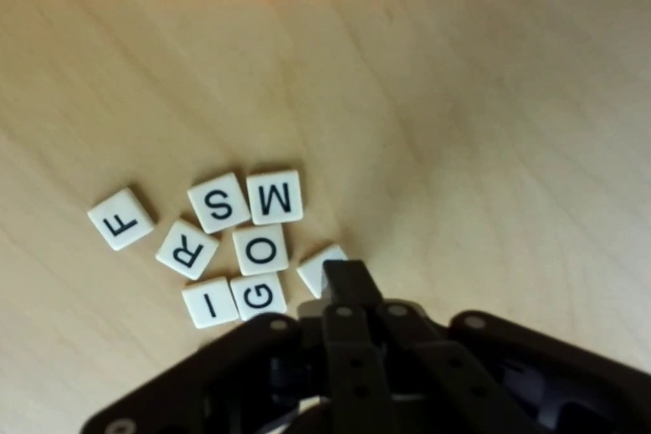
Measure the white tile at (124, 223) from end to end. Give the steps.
Real size ≈ 1.8 cm
Edges: (106, 199), (136, 240)
Size in the image = √((136 − 106)² + (240 − 199)²) = 51 px
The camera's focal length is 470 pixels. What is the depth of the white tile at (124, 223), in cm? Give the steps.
Depth = focal length × real size ÷ size in the image = 470 × 1.8 ÷ 51 = 16.6 cm
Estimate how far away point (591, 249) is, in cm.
17.4
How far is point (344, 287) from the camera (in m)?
0.145
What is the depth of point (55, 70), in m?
0.161
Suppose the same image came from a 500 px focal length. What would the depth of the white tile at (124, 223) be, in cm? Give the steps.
Depth = focal length × real size ÷ size in the image = 500 × 1.8 ÷ 51 = 17.6 cm
